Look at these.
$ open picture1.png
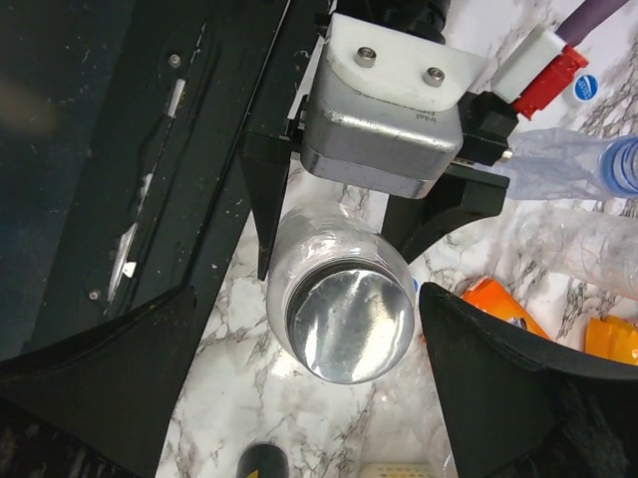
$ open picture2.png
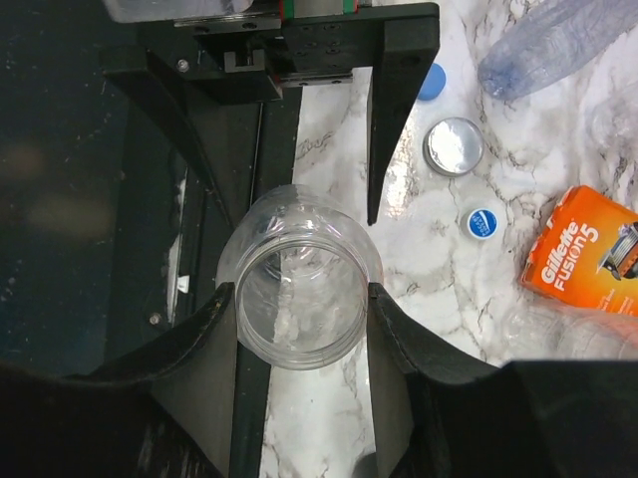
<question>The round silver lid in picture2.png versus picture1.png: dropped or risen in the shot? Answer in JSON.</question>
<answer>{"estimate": "risen"}</answer>
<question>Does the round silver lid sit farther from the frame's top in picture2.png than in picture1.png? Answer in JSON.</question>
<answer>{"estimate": "no"}</answer>
